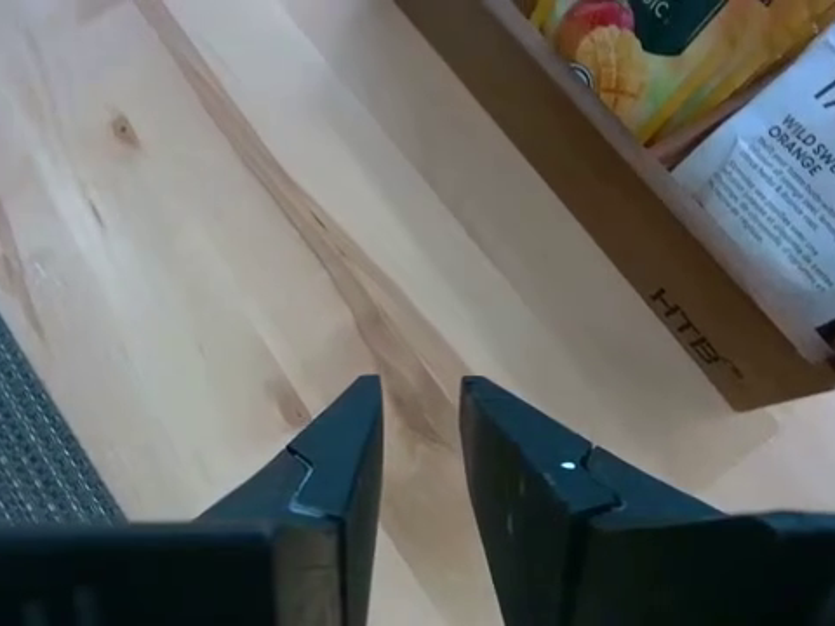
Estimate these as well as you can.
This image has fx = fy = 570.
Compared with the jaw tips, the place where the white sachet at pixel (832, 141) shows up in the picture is higher.
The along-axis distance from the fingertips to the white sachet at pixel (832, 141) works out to 0.06 m.
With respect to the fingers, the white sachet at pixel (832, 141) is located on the right.
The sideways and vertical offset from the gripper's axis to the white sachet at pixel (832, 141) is 0.11 m to the right and 0.05 m up.
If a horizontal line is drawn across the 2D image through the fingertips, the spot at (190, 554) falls below it.
